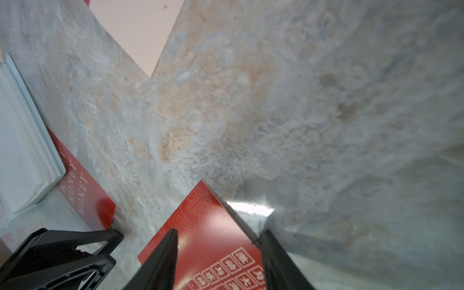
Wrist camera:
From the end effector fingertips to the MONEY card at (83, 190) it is 19 centimetres.
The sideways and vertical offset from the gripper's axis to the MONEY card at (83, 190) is 17 centimetres left and 4 centimetres down.
